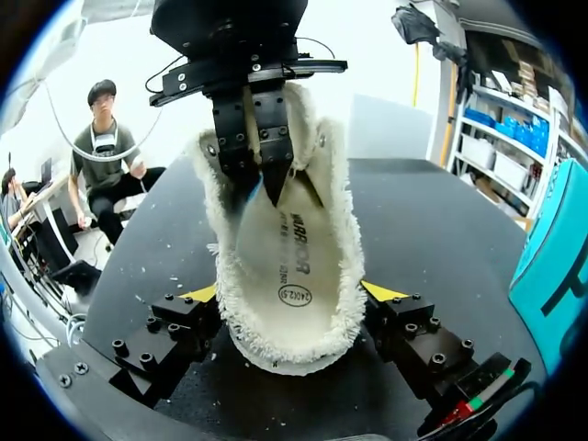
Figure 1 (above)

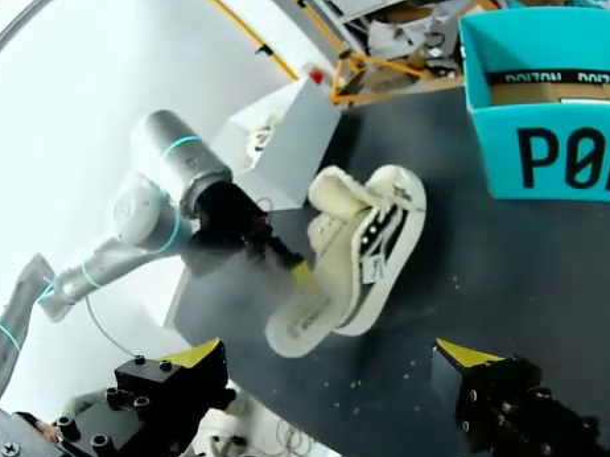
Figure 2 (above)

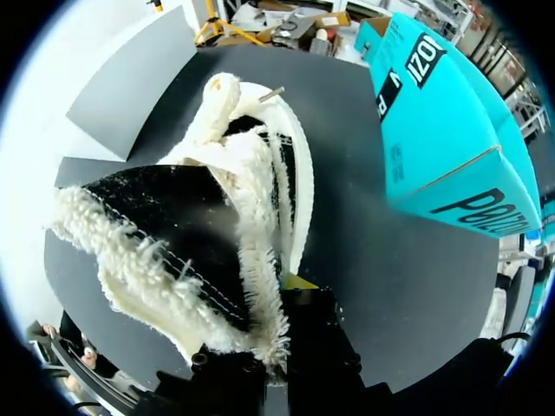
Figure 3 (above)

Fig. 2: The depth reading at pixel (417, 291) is 333 mm.
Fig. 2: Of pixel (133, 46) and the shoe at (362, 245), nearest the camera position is the shoe at (362, 245).
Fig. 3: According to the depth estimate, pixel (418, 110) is 125 mm from the camera.
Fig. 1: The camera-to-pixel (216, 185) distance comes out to 103 mm.
